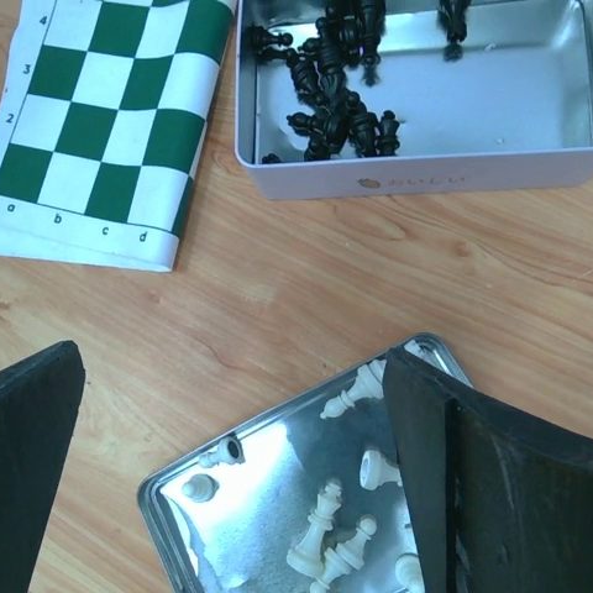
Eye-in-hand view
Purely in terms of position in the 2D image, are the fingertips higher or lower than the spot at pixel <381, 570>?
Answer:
The fingertips are higher in the 2D image.
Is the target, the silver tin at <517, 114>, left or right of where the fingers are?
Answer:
Pretty sure it's right.
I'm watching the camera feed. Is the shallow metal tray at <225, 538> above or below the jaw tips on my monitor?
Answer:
In the shot, the shallow metal tray at <225, 538> is below the jaw tips.
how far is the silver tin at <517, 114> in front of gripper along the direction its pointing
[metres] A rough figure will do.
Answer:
Roughly 0.19 m.
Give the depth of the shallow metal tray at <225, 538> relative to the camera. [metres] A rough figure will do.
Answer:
That's 0.29 m.
